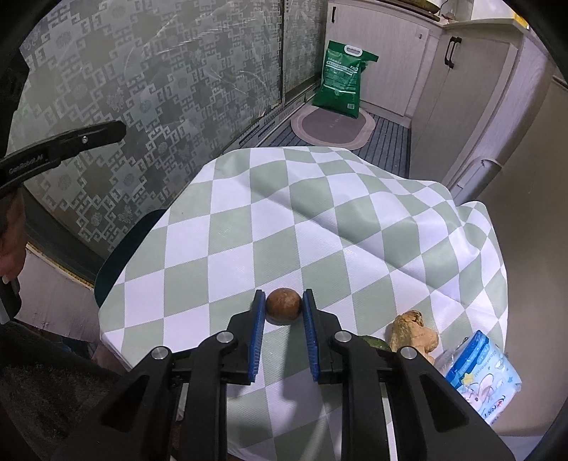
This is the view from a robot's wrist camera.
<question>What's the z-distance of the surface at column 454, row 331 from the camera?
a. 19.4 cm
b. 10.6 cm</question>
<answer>b.</answer>
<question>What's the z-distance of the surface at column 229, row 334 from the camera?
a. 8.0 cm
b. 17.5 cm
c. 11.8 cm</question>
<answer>a.</answer>
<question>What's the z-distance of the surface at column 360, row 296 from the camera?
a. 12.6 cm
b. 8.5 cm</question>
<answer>a.</answer>
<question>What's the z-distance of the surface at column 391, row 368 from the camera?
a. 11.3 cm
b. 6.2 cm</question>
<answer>b.</answer>
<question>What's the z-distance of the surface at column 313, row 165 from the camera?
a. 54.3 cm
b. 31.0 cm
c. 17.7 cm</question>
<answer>c.</answer>
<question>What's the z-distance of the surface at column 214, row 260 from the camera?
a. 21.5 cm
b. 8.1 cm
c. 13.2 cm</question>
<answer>c.</answer>
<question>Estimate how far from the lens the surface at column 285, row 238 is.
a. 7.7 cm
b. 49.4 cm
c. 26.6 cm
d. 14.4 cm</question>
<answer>d.</answer>
